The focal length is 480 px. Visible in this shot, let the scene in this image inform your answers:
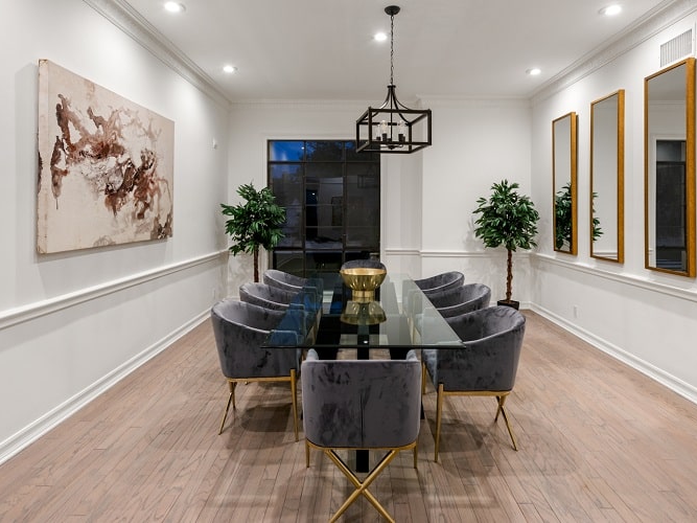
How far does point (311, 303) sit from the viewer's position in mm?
3384

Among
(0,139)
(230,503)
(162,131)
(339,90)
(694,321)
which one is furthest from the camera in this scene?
(339,90)

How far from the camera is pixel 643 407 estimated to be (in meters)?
3.45

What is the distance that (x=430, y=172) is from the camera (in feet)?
22.5

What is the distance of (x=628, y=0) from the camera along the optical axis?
3786mm

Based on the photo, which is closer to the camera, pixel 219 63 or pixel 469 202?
pixel 219 63

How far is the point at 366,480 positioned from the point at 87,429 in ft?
6.64

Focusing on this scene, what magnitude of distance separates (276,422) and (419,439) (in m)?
0.97

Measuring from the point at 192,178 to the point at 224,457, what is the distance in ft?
12.6

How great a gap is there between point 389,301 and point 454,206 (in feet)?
12.4

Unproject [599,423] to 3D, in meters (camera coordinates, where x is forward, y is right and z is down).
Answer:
(3.20, 1.69, 1.09)

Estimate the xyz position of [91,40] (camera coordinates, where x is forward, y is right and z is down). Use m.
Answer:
(3.62, -1.88, -1.62)

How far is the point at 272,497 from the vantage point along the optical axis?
2.38 metres

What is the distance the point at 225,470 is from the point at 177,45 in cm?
415

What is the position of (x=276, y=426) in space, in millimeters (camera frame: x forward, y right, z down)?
(3199, -471, 1082)

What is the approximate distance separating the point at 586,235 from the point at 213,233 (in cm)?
472

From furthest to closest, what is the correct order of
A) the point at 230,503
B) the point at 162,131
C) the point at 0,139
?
the point at 162,131
the point at 0,139
the point at 230,503

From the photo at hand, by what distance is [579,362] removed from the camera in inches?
179

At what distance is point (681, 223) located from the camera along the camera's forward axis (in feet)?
12.2

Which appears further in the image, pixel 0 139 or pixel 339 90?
pixel 339 90

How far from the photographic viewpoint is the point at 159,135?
4.75 m

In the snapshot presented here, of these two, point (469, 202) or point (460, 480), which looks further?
point (469, 202)

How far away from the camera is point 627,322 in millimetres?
4500
